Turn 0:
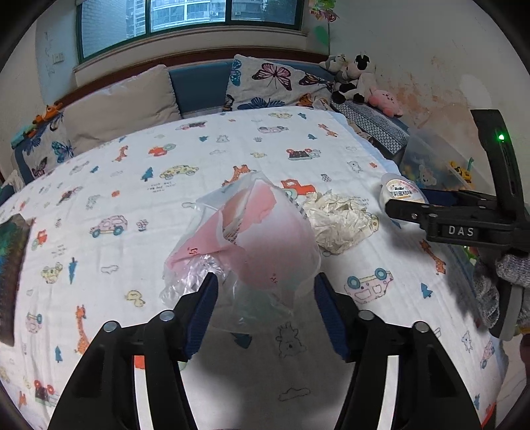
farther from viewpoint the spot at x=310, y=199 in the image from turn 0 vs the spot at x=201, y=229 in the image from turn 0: The spot at x=310, y=199 in the image from turn 0.
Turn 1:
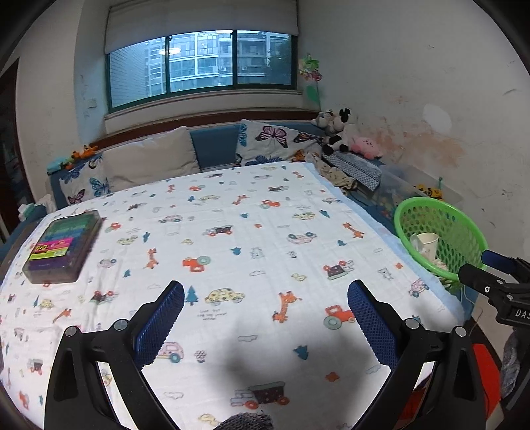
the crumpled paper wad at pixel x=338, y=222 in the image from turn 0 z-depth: 14 cm.
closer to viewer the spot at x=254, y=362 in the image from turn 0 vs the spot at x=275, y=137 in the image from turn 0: The spot at x=254, y=362 in the image from turn 0.
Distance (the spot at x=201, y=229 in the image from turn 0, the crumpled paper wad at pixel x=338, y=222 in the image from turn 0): 10 cm.
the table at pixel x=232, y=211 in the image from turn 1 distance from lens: 43 cm.
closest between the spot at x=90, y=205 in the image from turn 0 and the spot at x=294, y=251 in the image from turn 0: The spot at x=294, y=251 in the image from turn 0.
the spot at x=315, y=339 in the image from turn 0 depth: 13 cm.
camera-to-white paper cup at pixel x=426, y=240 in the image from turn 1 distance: 42 cm.
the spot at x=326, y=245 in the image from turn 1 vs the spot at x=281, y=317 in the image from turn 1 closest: The spot at x=281, y=317 in the image from turn 1.
